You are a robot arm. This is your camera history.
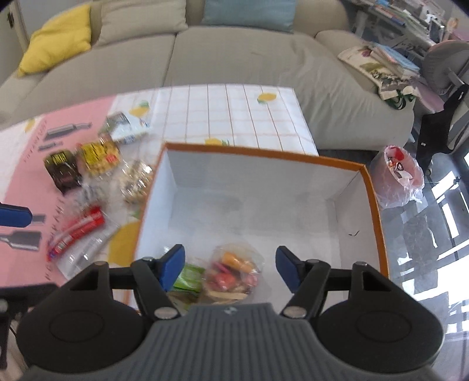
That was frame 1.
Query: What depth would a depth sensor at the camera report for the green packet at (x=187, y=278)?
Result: approximately 275 mm
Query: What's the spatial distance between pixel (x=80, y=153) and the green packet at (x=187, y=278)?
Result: approximately 368 mm
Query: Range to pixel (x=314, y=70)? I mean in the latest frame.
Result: approximately 634 mm
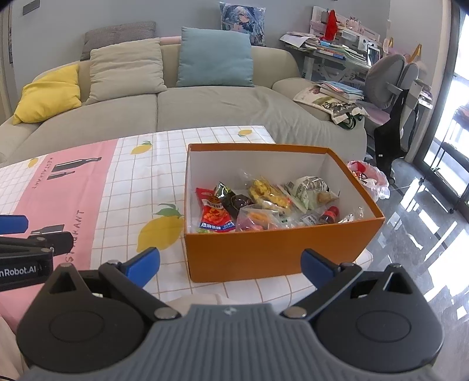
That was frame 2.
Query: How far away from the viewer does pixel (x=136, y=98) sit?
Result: approximately 940 mm
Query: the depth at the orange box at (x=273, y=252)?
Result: approximately 280 mm
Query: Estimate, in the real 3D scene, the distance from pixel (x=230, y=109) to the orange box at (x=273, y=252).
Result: approximately 714 mm
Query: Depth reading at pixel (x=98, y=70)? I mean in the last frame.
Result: approximately 913 mm
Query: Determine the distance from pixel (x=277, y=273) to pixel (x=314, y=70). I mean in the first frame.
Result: approximately 677 mm
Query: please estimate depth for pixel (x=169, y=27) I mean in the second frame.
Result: approximately 1118 mm
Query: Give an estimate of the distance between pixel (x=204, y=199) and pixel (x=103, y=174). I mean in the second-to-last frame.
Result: approximately 215 mm
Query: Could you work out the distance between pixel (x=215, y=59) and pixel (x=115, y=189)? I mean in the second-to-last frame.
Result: approximately 533 mm
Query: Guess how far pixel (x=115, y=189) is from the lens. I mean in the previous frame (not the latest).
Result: approximately 374 mm
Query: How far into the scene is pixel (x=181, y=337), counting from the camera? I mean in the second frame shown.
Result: approximately 45 mm
